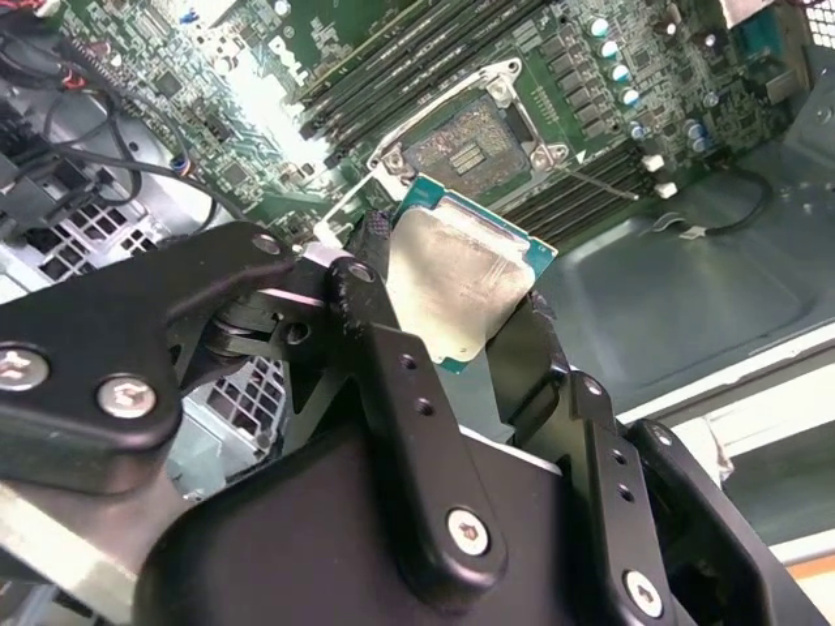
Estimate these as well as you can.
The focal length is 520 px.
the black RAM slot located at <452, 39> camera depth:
269 mm.
